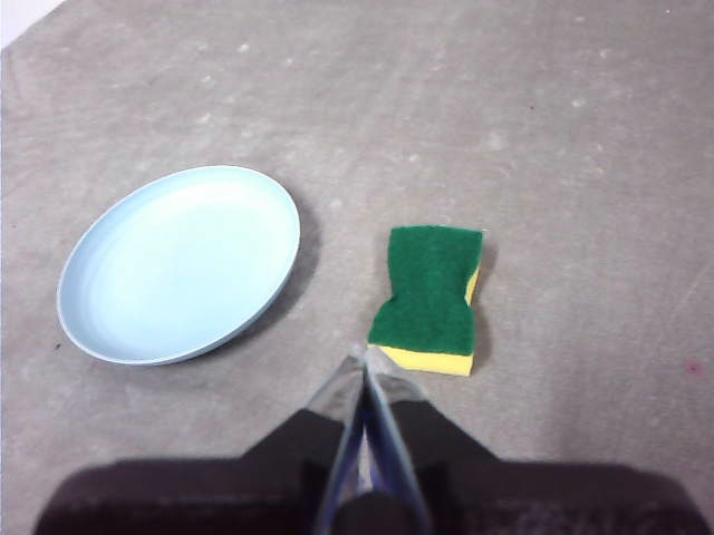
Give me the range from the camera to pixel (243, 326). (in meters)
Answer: 0.355 m
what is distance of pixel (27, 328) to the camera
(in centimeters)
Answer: 41.7 cm
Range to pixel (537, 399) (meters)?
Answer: 0.309 m
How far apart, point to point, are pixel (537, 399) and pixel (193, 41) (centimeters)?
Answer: 61.5 cm
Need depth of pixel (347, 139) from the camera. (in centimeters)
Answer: 49.1 cm
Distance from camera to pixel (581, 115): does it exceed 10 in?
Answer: Yes
